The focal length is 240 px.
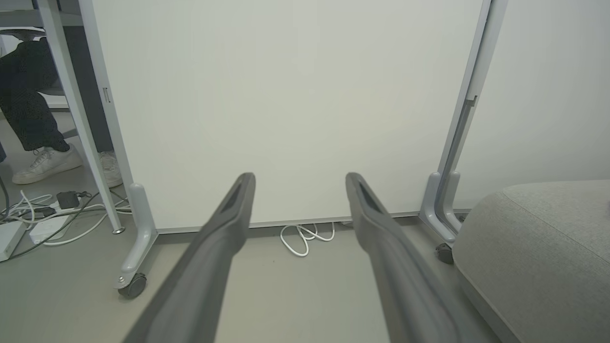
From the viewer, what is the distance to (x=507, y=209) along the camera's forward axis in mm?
491

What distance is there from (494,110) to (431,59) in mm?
302

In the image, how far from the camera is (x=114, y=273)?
70.4cm

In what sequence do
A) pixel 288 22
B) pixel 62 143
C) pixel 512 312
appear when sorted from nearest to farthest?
pixel 512 312 → pixel 288 22 → pixel 62 143

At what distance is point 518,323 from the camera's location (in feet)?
1.438

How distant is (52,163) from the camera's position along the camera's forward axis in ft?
4.098

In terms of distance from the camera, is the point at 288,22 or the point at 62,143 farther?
the point at 62,143

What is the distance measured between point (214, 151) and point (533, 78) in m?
1.017

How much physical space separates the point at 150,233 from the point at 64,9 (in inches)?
27.76

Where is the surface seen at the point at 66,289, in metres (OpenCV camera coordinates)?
(-0.664, 0.331, 0.643)

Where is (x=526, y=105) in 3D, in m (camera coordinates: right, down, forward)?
(0.738, -0.221, 0.748)

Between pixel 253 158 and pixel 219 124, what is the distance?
0.446 feet

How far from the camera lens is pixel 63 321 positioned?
56.4cm

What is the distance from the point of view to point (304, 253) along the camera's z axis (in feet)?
2.603

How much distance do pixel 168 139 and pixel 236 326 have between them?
509 millimetres

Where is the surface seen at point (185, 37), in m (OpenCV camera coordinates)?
(-0.284, -0.318, 0.548)

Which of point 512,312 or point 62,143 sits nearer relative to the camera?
point 512,312

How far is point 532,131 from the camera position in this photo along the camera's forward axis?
2.619ft

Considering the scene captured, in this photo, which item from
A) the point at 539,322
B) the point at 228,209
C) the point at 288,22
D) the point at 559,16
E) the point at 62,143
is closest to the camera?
the point at 228,209

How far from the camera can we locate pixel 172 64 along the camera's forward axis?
0.569 metres

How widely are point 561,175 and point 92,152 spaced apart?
175.2cm

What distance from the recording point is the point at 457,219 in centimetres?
94.1

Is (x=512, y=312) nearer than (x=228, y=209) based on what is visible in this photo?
No
